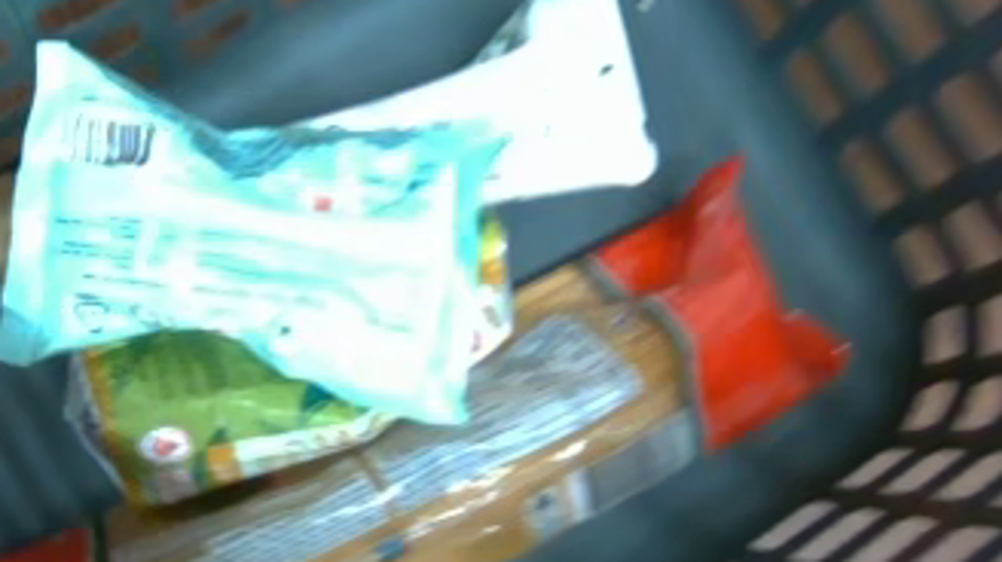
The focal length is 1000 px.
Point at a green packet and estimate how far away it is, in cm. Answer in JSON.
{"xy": [193, 419], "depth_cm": 27.8}
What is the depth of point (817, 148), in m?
0.346
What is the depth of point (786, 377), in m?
0.322
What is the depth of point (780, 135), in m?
0.353
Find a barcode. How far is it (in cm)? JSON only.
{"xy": [105, 145], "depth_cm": 26.3}
